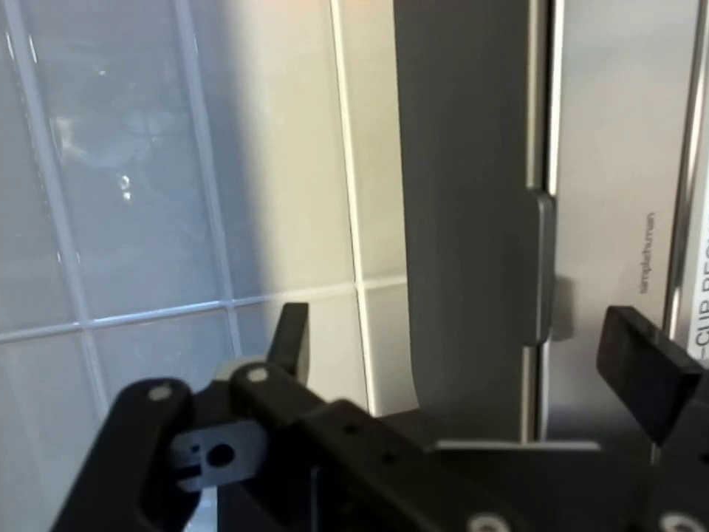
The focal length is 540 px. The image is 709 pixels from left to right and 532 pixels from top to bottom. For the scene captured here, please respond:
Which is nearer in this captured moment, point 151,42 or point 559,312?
point 559,312

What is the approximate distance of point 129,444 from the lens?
9.3 cm

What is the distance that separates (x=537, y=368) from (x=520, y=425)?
23 millimetres

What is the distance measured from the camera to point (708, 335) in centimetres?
18.5

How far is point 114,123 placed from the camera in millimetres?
372

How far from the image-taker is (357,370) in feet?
1.509

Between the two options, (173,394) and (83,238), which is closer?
(173,394)

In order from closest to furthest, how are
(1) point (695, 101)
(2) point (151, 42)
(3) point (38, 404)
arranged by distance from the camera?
(1) point (695, 101) → (2) point (151, 42) → (3) point (38, 404)

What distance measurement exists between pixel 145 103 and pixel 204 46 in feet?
0.186

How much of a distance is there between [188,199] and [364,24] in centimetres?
18.2

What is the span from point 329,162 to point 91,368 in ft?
0.777

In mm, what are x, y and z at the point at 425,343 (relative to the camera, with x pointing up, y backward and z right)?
(-38, -268, 35)

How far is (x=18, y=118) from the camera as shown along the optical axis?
357 millimetres

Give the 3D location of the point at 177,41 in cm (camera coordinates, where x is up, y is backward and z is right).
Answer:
(15.4, -37.1, -12.1)

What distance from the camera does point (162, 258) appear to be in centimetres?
39.9

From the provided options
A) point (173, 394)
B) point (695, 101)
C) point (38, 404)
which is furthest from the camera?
point (38, 404)

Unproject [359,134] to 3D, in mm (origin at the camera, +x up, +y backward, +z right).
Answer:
(100, -415, 4)

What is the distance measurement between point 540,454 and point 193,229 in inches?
13.62

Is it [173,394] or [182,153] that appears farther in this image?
[182,153]

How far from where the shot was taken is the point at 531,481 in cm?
8.8

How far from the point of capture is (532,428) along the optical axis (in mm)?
182

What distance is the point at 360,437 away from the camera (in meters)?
0.089

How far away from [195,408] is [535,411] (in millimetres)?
116
